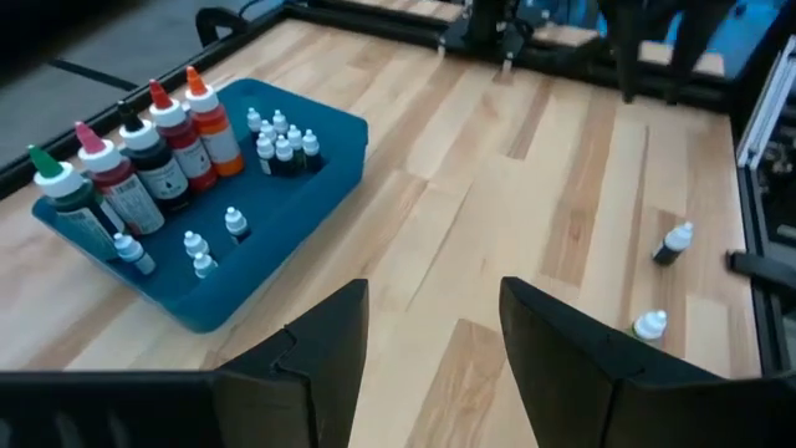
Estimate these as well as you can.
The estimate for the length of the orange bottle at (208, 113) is 0.118 metres.
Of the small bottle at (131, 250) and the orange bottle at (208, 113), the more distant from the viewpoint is the orange bottle.
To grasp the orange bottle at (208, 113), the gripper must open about 0.031 metres.
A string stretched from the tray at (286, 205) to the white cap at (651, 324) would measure 0.306 metres.
